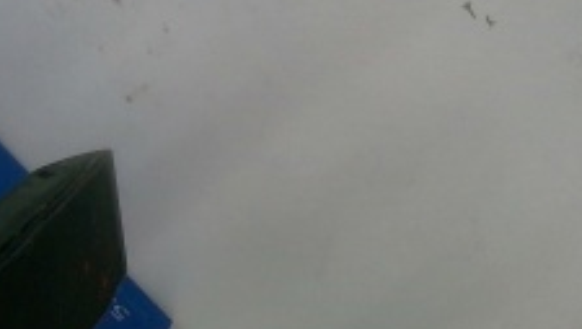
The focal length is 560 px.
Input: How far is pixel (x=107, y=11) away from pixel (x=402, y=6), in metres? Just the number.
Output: 0.135
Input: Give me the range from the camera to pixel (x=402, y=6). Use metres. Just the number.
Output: 0.257
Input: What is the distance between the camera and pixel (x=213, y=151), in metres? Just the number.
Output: 0.265
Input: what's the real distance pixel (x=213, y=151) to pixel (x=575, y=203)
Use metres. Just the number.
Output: 0.181
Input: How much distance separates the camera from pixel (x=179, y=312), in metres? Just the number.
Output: 0.276
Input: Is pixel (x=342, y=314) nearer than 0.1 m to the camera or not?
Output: No.
